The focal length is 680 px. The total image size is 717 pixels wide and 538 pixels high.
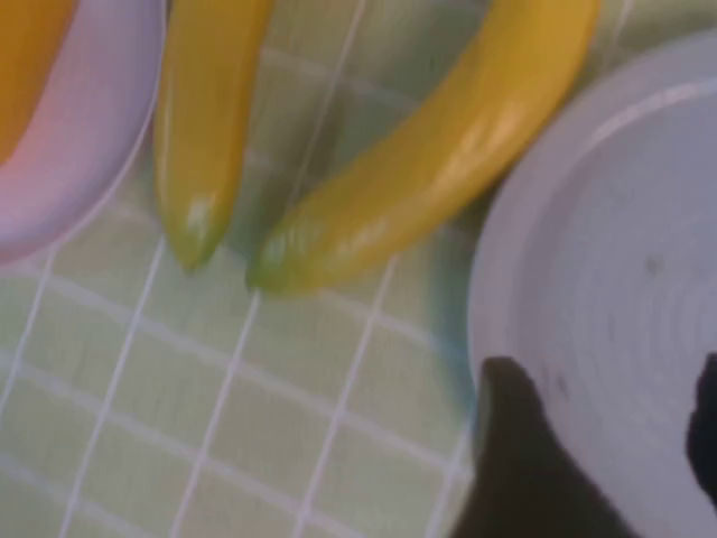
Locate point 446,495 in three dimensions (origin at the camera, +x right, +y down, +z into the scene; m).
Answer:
(0.035, 0.082, 0.263)

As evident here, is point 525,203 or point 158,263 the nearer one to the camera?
point 525,203

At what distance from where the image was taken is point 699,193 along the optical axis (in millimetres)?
246

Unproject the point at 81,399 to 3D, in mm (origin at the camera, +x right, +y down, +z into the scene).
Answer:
(-122, 52, 305)

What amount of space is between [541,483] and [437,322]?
7.58 inches

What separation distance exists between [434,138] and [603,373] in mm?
106

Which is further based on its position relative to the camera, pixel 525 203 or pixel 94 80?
pixel 94 80

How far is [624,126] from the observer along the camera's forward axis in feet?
0.83

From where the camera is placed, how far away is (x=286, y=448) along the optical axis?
0.28 m

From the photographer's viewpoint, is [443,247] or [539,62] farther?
[443,247]

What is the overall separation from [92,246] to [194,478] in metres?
0.11

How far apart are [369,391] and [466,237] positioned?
0.239 feet

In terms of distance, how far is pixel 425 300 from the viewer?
26.9 centimetres

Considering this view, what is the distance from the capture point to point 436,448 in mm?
265

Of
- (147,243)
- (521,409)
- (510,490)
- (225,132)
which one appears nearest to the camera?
(510,490)

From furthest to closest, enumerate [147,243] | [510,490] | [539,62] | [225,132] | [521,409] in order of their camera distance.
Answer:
[147,243], [225,132], [539,62], [521,409], [510,490]

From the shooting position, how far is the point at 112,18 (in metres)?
0.31

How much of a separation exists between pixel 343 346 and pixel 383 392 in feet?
0.08

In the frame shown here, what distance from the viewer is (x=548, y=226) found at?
0.26 metres

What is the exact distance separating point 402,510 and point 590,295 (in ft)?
0.36

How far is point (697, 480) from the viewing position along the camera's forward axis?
24.1cm

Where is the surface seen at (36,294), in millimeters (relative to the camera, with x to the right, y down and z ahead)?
(-146, 5, 314)

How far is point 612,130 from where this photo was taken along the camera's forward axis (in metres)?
0.25
